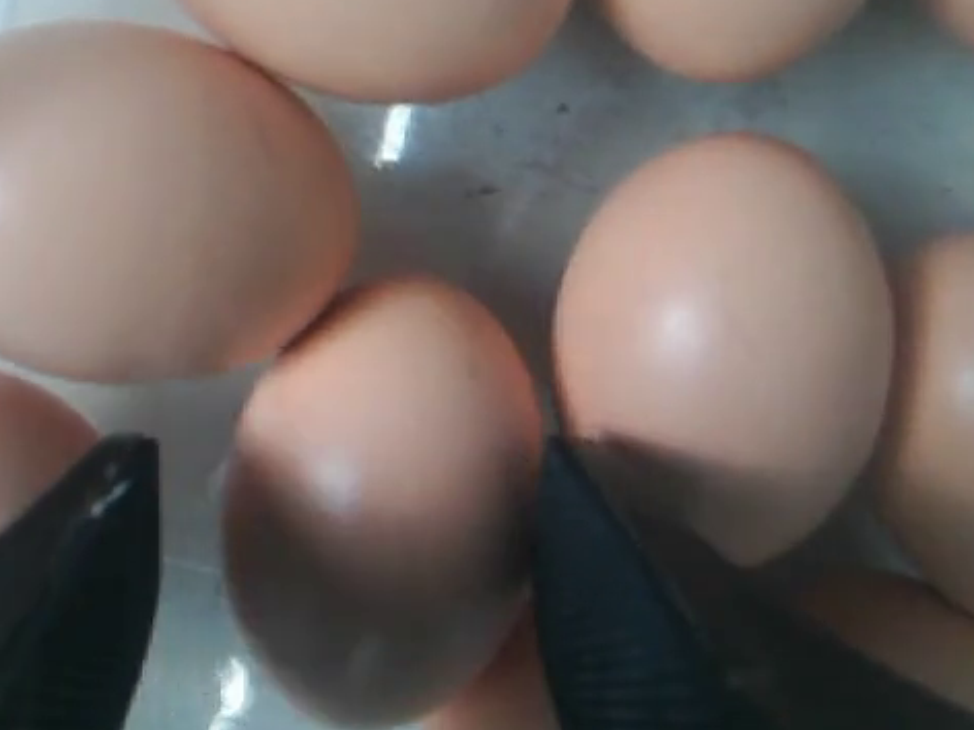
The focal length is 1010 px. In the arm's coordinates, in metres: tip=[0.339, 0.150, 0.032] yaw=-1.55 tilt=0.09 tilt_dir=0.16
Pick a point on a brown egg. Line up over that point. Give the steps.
Brown egg: pixel (106, 198)
Spot straight below the gripper: (353, 507)
Gap right in the image ≈ -0.026 m
Gap up in the image ≈ 0.039 m
Image right, in the arm's axes = (cos(yaw), sin(yaw)) = (cos(-1.55), sin(-1.55)) = (0.021, -1.000)
Image up, in the arm's axes = (-sin(yaw), cos(yaw)) = (1.000, 0.021)
Move = gap right * image right + gap up * image up = -0.026 * (0.021, -1.000) + 0.039 * (1.000, 0.021) = (0.038, 0.027) m
New position = tip + move = (0.339, 0.150) + (0.038, 0.027) = (0.377, 0.177) m
Length of the move = sqrt(0.038^2 + 0.027^2) = 0.047 m
Lined up before the move (within 0.02 m)? 0.047 >= 0.02, so no
